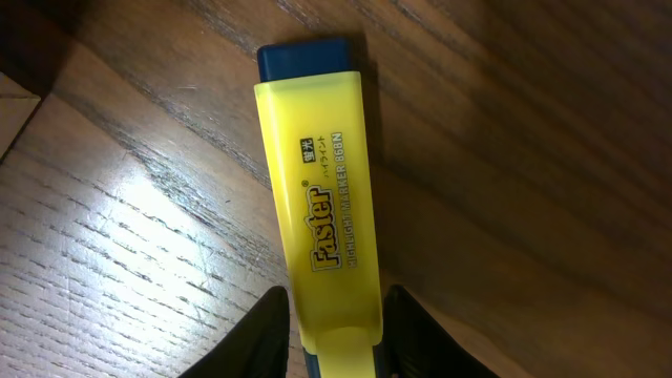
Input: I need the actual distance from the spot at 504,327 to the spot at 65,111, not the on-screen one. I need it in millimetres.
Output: ~146 mm.
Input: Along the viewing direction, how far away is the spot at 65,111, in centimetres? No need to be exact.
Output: ~9 cm.
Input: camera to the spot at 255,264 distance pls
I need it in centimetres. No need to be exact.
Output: ~10 cm.
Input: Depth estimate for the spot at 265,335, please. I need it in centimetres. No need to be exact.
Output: ~7 cm.
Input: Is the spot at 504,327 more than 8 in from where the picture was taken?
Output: No.
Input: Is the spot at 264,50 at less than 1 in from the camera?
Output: No.
